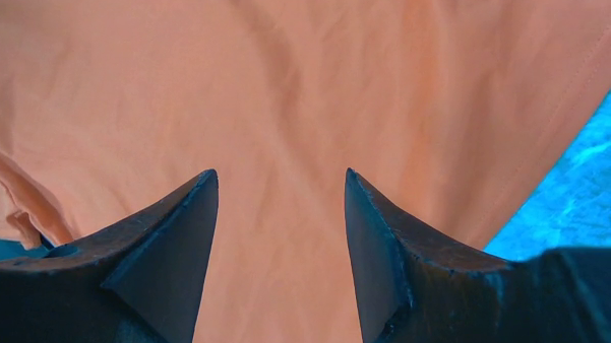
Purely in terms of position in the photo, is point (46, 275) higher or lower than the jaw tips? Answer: Lower.
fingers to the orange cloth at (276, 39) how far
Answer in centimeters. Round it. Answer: About 16 centimetres.
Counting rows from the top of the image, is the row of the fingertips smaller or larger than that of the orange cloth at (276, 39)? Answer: Larger.
